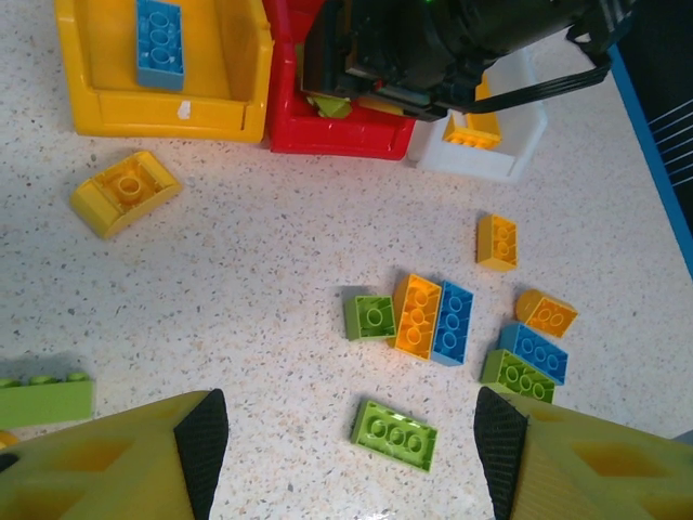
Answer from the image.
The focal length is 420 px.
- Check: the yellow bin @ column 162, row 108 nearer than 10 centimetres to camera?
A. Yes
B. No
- B
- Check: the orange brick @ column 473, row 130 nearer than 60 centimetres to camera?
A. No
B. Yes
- B
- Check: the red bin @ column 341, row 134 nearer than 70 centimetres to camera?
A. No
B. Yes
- B
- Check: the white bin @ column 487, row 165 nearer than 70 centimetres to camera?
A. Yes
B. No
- A
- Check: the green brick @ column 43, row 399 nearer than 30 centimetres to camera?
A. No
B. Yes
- B
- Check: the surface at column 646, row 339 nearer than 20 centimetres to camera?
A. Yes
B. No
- B
